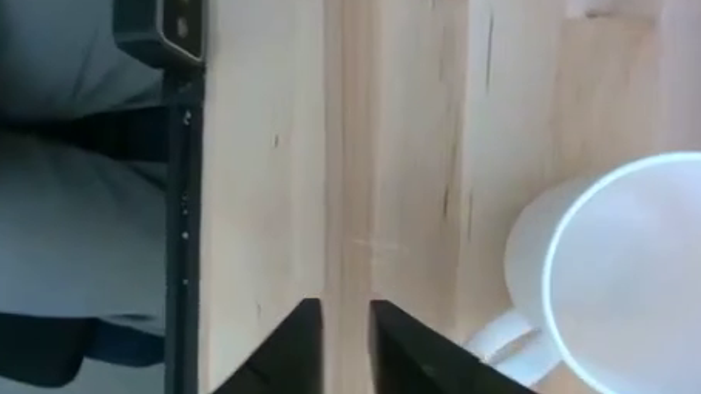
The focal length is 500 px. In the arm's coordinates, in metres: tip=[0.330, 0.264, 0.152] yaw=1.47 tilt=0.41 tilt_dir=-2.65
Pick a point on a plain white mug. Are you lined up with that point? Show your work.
Plain white mug: pixel (656, 254)
Going straight down, the gripper lands at: (403, 262)
Gap right in the image ~ 0.121 m
Gap up in the image ~ 0.005 m
Image right, in the arm's axes = (cos(yaw), sin(yaw)) = (cos(1.47), sin(1.47)) = (0.101, 0.995)
Image up, in the arm's axes = (-sin(yaw), cos(yaw)) = (-0.995, 0.101)
Move = gap right * image right + gap up * image up = 0.121 * (0.101, 0.995) + 0.005 * (-0.995, 0.101) = (0.007, 0.121) m
Target = tip + move = (0.330, 0.264) + (0.007, 0.121) = (0.337, 0.385) m
Distance to move = sqrt(0.007**2 + 0.121**2) = 0.121 m
Lined up (within 0.02 m)? 0.121 >= 0.02, so no
